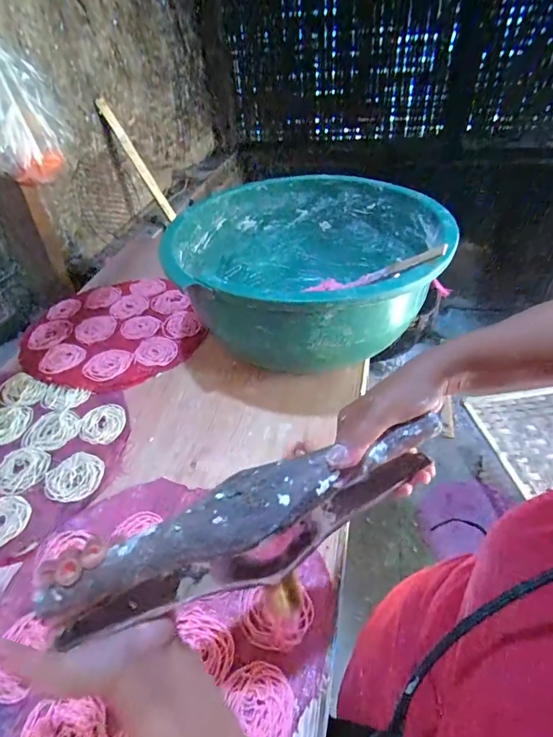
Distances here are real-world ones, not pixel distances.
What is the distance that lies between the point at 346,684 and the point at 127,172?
4.695ft

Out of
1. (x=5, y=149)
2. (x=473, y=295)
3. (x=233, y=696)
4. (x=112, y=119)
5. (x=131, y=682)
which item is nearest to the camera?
(x=131, y=682)

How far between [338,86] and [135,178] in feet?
3.538

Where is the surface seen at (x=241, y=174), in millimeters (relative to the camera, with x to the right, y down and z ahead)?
(-178, -996, 2175)

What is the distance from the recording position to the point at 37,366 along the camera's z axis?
76.2 centimetres

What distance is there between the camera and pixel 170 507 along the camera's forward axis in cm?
54.8

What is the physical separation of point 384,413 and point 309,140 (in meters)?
2.178

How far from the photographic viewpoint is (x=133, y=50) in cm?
134.2

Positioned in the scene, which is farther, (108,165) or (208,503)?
(108,165)

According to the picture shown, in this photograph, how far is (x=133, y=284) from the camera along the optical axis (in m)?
0.947

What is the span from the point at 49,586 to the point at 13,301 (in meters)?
0.917

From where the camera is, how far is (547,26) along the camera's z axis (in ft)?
4.991

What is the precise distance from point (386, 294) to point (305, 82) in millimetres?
1784

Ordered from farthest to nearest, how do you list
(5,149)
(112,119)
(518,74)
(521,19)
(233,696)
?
(518,74)
(521,19)
(112,119)
(5,149)
(233,696)

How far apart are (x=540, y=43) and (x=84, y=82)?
1629 mm

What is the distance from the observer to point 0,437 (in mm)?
644

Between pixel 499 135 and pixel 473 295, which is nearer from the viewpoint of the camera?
pixel 499 135

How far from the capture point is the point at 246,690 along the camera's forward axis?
0.389 m

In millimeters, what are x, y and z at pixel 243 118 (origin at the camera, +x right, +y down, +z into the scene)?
(-162, -1247, 2109)

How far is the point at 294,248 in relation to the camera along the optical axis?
92.3cm

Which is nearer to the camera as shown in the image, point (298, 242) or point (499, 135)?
point (298, 242)

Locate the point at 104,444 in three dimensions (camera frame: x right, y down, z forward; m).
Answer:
(-0.254, 0.111, 0.623)

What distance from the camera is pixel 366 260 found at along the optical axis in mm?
887
